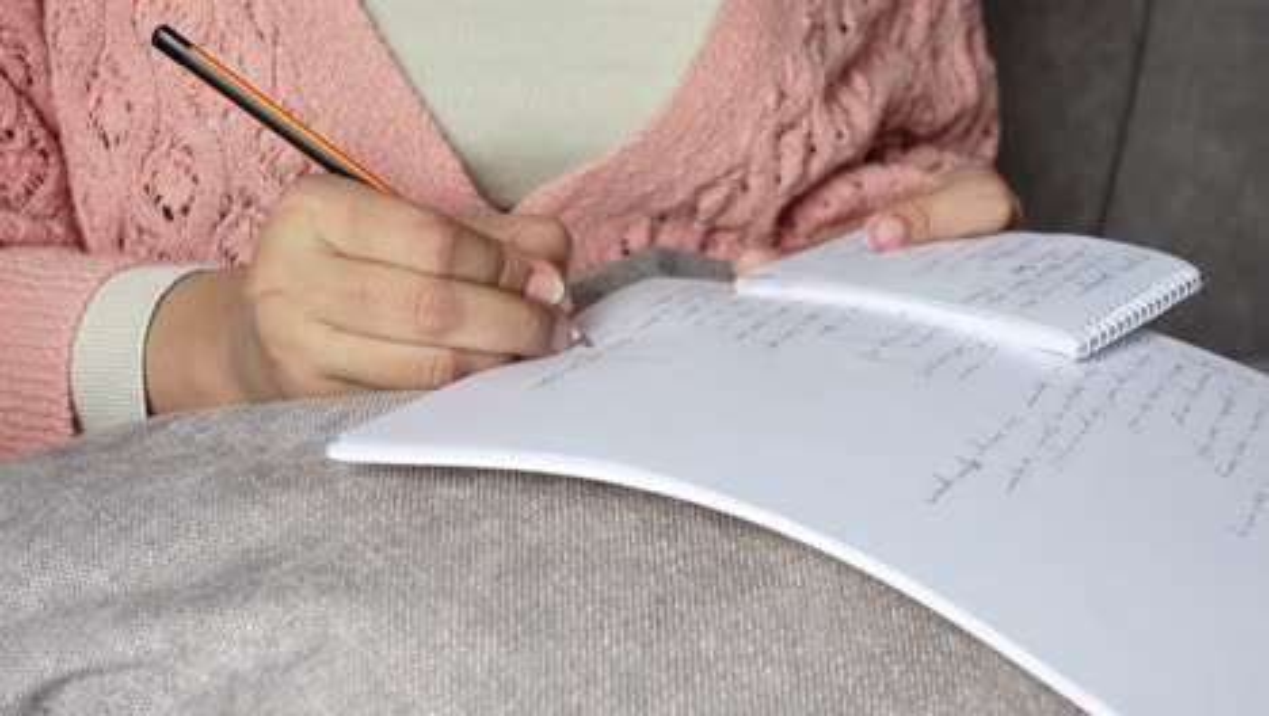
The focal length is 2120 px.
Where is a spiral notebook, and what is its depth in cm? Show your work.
Pixel: (993, 288)
Endpoints: (744, 277), (1189, 294)
Apparent size = sqrt((1189 - 744)^2 + (294 - 277)^2) = 445 px
Actual size: about 13.5 cm
Distance from the camera = focal length * actual size / apparent size = 2120 * 13.5 / 445 = 64.3 cm
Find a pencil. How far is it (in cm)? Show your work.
Pixel: (272, 117)
Endpoints: (158, 31), (587, 340)
Apparent size = sqrt((587 - 158)^2 + (340 - 31)^2) = 529 px
Actual size: about 15.5 cm
Distance from the camera = focal length * actual size / apparent size = 2120 * 15.5 / 529 = 62.1 cm
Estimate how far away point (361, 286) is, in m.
0.585
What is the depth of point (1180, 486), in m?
0.530
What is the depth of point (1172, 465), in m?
0.540
